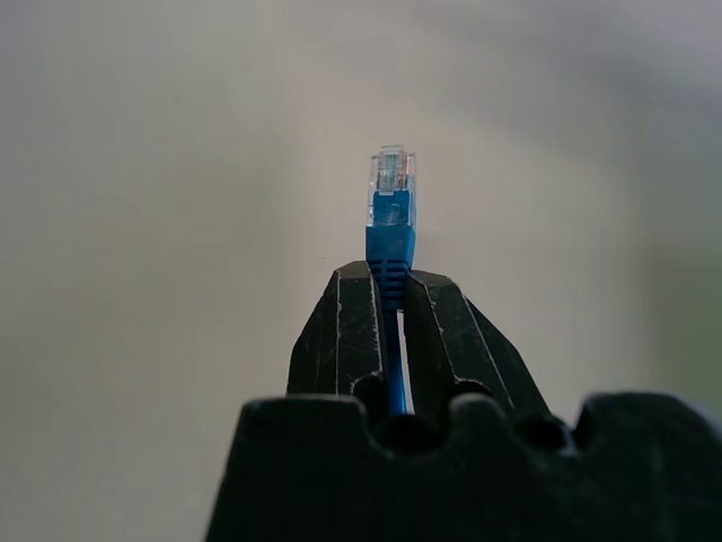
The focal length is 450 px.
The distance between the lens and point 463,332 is 6.9 cm.
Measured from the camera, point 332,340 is 6.9 cm away.
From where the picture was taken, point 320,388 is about 6.2 cm away.
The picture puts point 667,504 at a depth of 4.6 cm.
